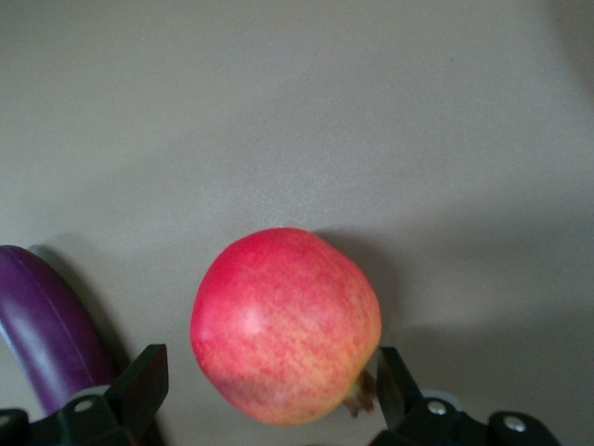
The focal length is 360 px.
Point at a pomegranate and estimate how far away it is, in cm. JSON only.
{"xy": [285, 325], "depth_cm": 13.3}
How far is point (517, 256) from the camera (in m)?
0.175
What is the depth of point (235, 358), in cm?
13.6
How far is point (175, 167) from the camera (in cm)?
22.6
